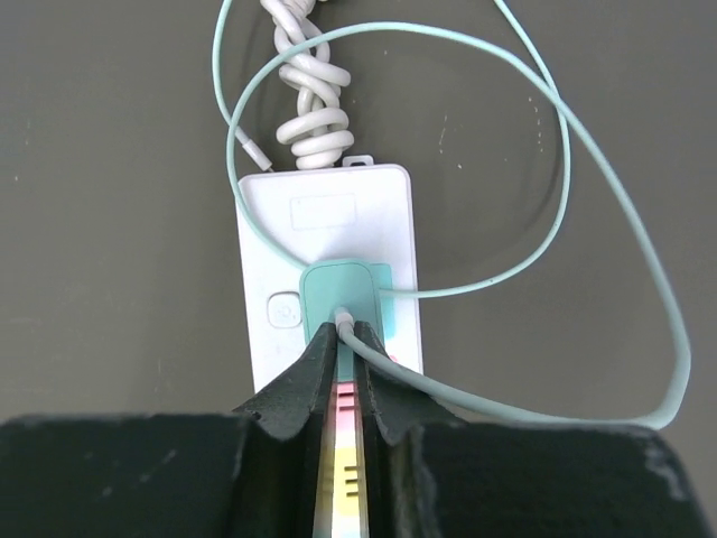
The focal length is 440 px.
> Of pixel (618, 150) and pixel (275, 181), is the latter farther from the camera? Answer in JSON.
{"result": false}
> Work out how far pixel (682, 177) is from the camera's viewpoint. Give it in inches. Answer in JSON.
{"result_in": 8.8}
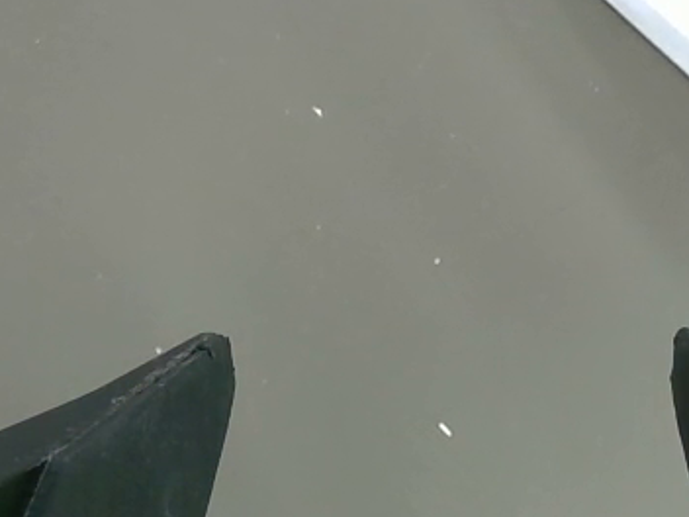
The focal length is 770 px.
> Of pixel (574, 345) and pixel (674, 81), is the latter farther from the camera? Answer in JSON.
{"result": true}
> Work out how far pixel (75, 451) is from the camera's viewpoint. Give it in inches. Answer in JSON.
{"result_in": 3.7}
